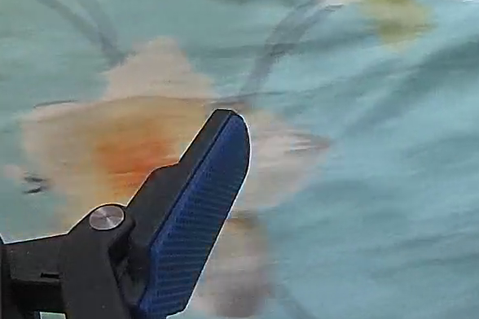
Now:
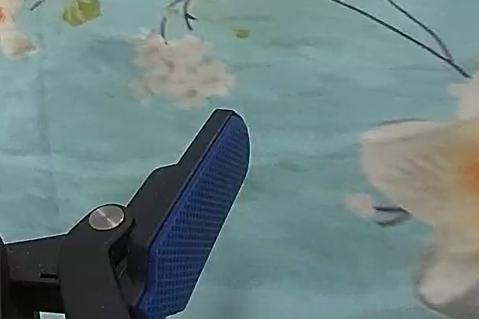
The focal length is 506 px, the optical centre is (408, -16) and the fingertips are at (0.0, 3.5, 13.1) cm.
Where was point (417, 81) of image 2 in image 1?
[80, 66]
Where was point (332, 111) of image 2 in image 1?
[13, 93]
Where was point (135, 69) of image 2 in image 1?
out of view
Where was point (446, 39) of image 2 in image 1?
[113, 27]
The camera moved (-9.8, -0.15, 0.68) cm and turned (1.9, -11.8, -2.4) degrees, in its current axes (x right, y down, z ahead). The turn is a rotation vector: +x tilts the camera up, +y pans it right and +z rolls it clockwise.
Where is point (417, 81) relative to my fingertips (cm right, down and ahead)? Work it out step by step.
In image 1: (80, 66)
Lens distortion: too large to triangulate
Depth by eye ~ 18.1 cm
Right of the camera = (x - centre x) * depth / focal length = (417 - 408) * 18.1 / 506 = 0.3 cm
Down from the camera = (y - centre y) * depth / focal length = (81 - (-16)) * 18.1 / 506 = 3.5 cm
From the fingertips = (right, down, depth) - fingertips = (0.3, 3.5, 18.1) - (0.0, 3.5, 13.1) = (0.3, 0.0, 5.0) cm
Between the fingers? no
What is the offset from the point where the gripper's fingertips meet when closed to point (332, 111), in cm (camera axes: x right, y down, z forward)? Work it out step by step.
In image 1: (13, 93)
Lens distortion: too large to triangulate
Depth by eye ~ 16.9 cm
Right of the camera ~ -2.6 cm
Down from the camera ~ 4.4 cm
From the fingertips = (right, down, depth) - fingertips = (-2.6, 4.4, 16.9) - (0.0, 3.5, 13.1) = (-2.6, 0.9, 3.8) cm
Between the fingers? no
